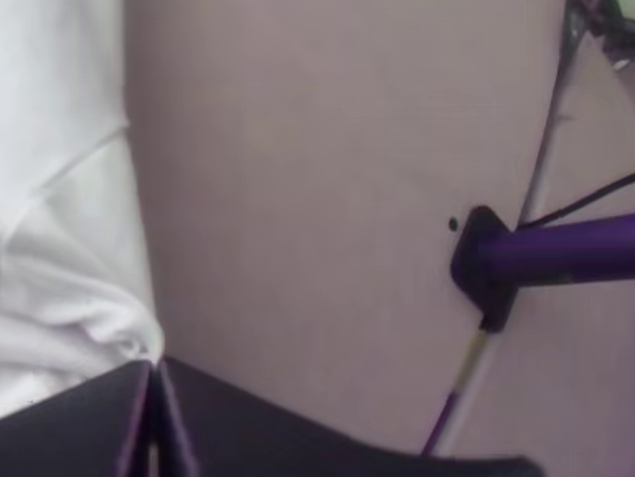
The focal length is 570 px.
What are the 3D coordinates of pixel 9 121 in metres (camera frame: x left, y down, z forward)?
(0.078, -0.031, 0.129)

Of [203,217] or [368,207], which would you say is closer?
[203,217]

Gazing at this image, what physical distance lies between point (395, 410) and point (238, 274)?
0.337 feet

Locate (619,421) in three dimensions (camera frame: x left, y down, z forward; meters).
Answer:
(-0.250, 0.139, 0.391)

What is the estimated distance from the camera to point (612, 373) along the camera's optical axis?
0.38 meters

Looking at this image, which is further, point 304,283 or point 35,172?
point 304,283

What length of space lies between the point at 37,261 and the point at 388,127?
0.19 m

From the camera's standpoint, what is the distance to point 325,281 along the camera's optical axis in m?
0.24

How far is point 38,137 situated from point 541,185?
0.983ft

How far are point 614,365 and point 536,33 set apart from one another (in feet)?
0.79

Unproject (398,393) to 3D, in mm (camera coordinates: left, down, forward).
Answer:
(-40, 71, 260)

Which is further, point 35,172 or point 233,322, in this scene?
point 233,322

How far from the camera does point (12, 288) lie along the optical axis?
0.405 feet

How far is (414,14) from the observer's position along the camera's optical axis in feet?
0.97

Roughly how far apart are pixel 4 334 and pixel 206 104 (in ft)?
0.42

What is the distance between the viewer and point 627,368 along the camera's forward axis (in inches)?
15.73

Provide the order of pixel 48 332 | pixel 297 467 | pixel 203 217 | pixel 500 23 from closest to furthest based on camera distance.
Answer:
pixel 297 467 → pixel 48 332 → pixel 203 217 → pixel 500 23

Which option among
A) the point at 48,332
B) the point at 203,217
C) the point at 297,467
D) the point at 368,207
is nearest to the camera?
the point at 297,467

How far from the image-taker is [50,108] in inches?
5.36

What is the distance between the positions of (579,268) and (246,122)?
16.2 cm

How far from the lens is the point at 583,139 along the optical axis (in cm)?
38.1

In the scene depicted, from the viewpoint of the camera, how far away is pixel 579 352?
35.4 cm

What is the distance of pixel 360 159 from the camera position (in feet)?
0.85
